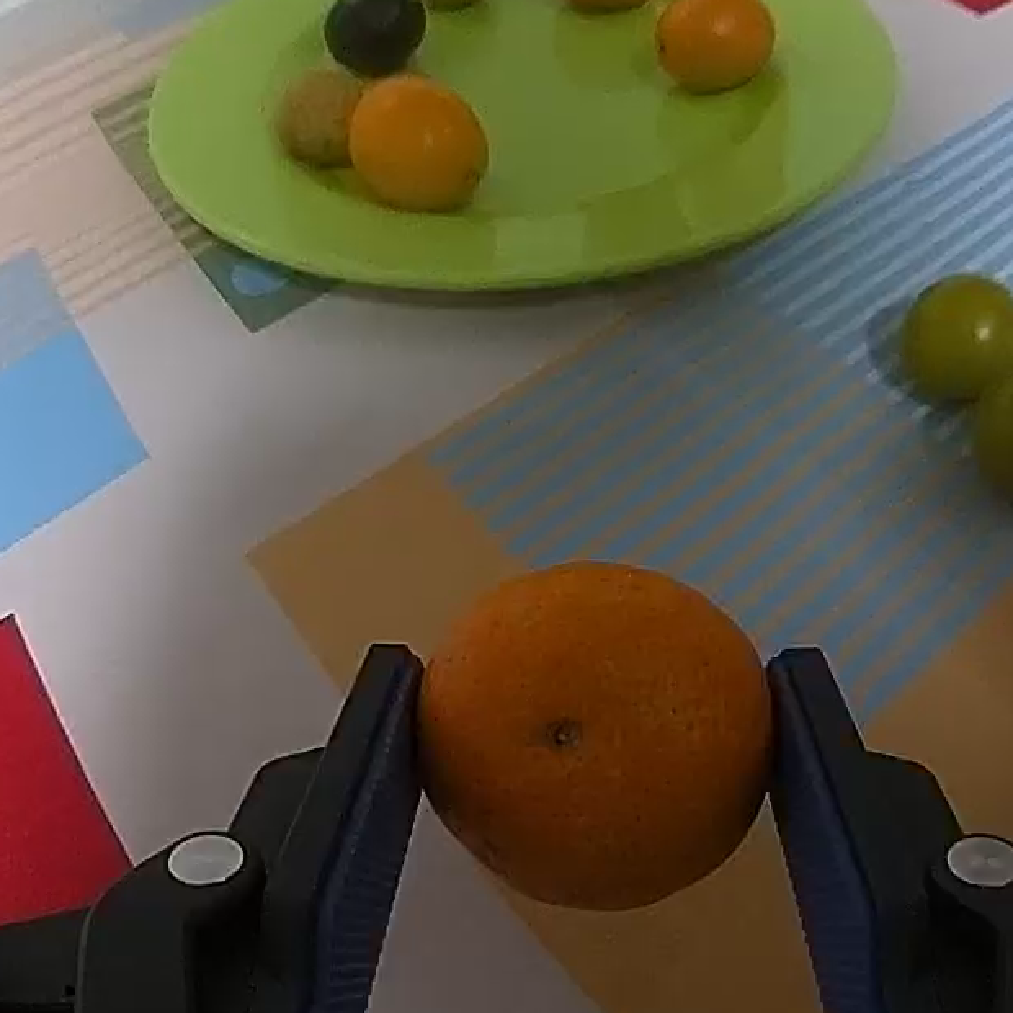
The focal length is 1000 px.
Someone meant to say 'the right one' of the dark fruit at (373,28) and the large orange at (600,727), as the camera sees them, but said 'the left one' by mistake. Which did they intend, the large orange at (600,727) or the dark fruit at (373,28)?
A) the large orange
B) the dark fruit

A

If this were one lens of a stereo pair, which would show the larger disparity between left and right images: the large orange at (600,727) or the dark fruit at (373,28)?
A) the large orange
B) the dark fruit

A

If the two objects were slid sideways until they lined up along the camera's line of sight, which would block the other from view, the dark fruit at (373,28) or the large orange at (600,727)?
A) the dark fruit
B) the large orange

B

If a box is put right beside the large orange at (600,727) on its right-hand side in the picture, is it horizontally closer to the dark fruit at (373,28) than the large orange at (600,727) is?
A) no
B) yes

A

